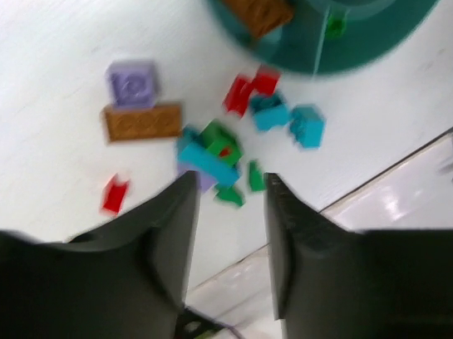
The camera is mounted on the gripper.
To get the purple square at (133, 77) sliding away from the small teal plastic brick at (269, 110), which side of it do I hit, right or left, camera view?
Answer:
Right
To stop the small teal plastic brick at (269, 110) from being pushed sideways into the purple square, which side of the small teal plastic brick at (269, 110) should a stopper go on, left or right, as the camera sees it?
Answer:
Left
